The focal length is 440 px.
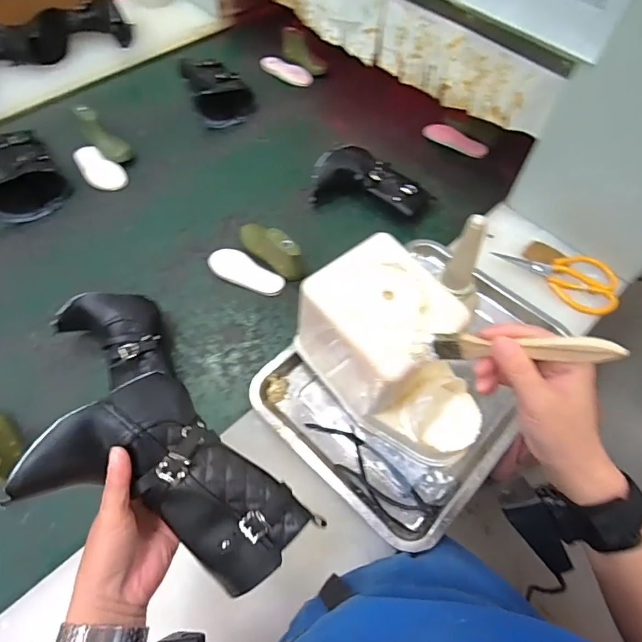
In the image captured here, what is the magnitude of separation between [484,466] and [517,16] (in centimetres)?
59.5

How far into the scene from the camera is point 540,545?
0.336 m

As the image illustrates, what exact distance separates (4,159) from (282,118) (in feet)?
1.826

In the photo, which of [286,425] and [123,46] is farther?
[123,46]

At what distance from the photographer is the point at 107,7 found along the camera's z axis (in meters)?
0.995

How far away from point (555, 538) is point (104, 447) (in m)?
0.352

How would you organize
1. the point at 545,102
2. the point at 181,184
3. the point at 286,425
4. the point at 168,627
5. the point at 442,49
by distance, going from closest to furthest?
the point at 168,627, the point at 286,425, the point at 545,102, the point at 442,49, the point at 181,184

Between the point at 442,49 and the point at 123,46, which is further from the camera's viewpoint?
the point at 123,46

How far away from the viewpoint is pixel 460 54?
69.8cm

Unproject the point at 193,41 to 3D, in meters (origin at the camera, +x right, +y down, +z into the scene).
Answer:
(-0.327, -0.715, 1.129)

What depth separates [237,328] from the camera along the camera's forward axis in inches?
27.62

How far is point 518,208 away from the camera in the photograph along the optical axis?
0.766 metres

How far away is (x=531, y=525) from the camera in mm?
333

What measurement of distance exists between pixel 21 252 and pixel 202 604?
658 millimetres

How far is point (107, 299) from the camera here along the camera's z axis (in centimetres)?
62.3

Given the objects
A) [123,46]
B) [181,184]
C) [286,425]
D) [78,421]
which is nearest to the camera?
[78,421]

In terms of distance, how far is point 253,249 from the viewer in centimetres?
74.4

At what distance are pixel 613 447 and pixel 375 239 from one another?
2.433 metres

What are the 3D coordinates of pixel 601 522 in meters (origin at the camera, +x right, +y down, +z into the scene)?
(0.190, 0.137, 0.294)

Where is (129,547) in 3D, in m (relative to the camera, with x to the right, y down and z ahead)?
(-0.143, 0.170, 0.331)

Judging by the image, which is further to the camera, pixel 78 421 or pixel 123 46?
pixel 123 46

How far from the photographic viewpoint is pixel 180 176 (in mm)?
856

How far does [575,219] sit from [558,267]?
0.089 metres
